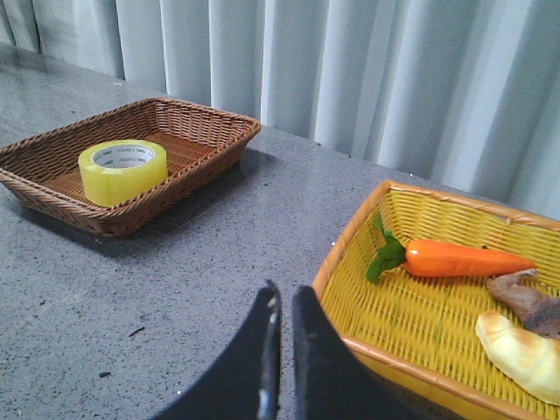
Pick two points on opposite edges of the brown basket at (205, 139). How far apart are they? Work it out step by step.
Actual size ≈ 35.1 cm
Opposite edges: (23, 205), (260, 125)
Apparent size = √((260 - 23)² + (205 - 125)²) = 250 px
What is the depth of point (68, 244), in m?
0.512
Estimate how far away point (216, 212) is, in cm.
58.6
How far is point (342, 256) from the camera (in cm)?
42.2
